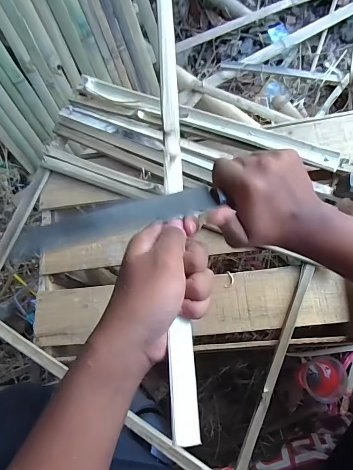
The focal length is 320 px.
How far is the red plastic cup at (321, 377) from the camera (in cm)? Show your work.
Endpoints: (296, 379), (347, 379)
Physical size ~ 11.5 cm
Apparent size = 347 - 296 = 51 px
Distance = focal length * physical size / apparent size = 320 * 11.5 / 51 = 72.2 cm
